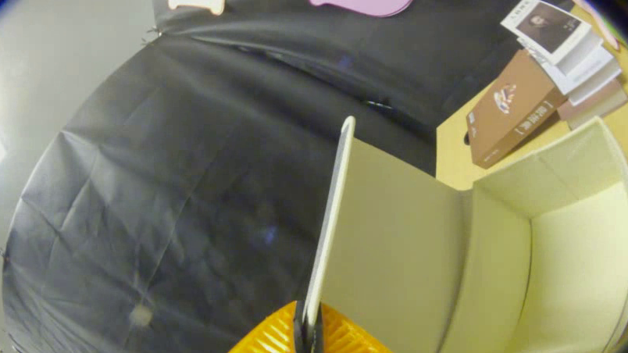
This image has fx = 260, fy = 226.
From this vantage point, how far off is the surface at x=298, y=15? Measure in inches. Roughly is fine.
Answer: 30 inches.
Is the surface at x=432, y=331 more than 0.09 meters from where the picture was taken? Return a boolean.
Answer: True
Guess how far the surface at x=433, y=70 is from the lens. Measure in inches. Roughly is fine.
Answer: 30 inches.
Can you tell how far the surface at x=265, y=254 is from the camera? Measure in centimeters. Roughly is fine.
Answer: 63 centimeters.
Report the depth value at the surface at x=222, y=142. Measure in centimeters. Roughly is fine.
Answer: 75 centimeters.
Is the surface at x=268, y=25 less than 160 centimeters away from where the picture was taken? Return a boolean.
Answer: True
